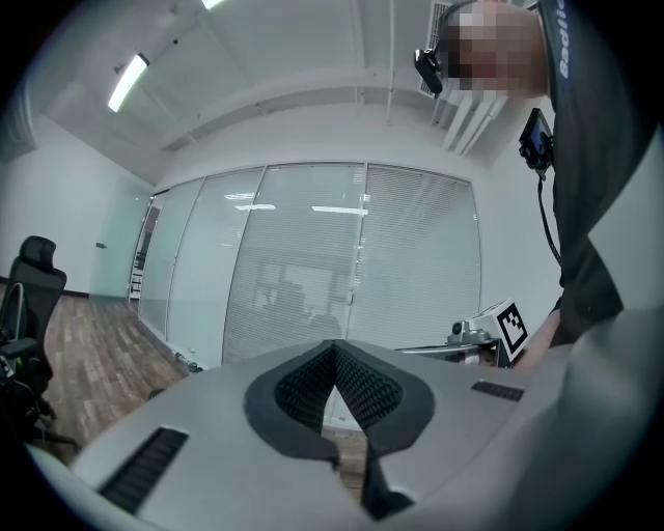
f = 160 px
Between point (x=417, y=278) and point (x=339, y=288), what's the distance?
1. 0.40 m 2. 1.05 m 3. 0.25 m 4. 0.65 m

4

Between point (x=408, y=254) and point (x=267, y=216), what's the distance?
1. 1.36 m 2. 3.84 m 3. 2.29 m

1

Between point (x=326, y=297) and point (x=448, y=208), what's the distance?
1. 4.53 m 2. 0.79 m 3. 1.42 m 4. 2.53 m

3

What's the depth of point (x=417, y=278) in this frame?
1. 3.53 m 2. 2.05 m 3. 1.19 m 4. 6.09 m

3

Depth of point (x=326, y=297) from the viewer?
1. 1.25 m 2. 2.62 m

1

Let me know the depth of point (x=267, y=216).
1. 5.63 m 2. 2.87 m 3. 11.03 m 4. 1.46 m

4

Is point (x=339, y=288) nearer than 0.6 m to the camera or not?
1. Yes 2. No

2

